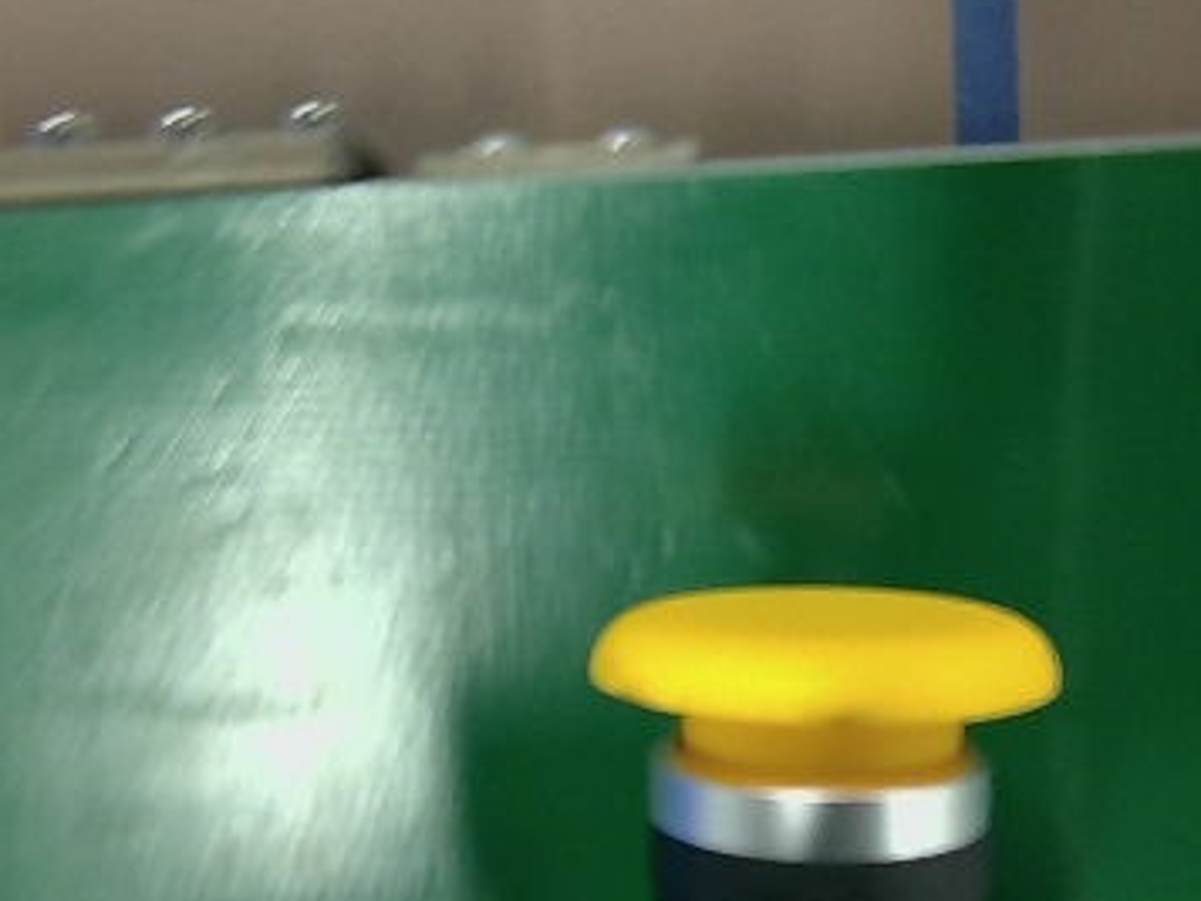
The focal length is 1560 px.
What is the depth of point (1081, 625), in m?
0.187
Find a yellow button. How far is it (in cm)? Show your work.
Position in the image: (797, 683)
Opposite edges: (598, 686), (1057, 686)
Size in the image = 1057 - 598 = 459 px
Actual size ≈ 4.1 cm
Distance = focal length × actual size / size in the image = 1560 × 4.1 / 459 = 13.9 cm
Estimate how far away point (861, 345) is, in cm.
18.2
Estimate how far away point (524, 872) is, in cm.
18.9
